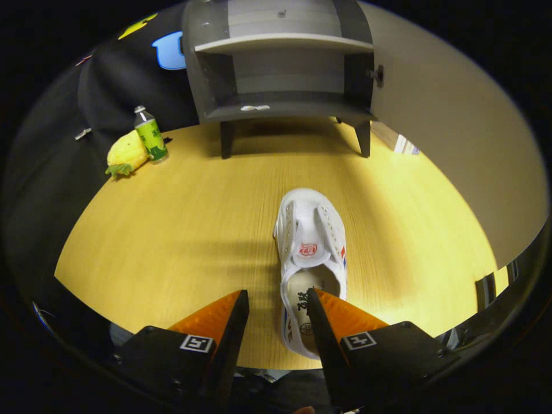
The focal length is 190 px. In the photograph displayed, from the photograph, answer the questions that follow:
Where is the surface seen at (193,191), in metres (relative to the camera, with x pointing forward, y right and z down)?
(0.356, -0.167, -0.037)

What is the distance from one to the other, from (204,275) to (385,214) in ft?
0.98

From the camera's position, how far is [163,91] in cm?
47.8

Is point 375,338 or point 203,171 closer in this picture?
point 375,338

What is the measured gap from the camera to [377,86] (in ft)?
0.76

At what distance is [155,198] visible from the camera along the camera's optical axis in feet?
1.16

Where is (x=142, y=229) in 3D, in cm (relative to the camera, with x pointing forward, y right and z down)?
(29.5, -25.6, 4.6)

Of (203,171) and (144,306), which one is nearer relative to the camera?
(144,306)

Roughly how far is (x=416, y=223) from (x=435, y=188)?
0.481 feet

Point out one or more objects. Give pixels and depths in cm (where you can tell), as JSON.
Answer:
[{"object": "white canvas shoe", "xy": [310, 236]}, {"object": "grey shoe cabinet", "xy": [284, 75], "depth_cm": 43.7}, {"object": "green-labelled bottle", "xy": [150, 135], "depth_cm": 38.0}, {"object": "yellow pineapple plush", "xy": [126, 154], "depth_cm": 38.3}, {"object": "wooden table", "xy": [181, 229], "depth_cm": 29.1}, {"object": "pale panel", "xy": [452, 127]}]

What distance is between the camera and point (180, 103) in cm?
54.2

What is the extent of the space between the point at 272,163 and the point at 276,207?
0.14m

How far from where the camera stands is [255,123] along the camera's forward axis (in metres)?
0.54

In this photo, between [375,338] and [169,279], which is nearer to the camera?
[375,338]

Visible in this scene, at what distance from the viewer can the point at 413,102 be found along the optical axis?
15.8 cm

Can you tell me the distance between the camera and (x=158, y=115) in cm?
55.8

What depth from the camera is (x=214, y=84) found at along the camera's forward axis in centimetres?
32.5

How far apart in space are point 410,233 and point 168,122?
2.820 feet
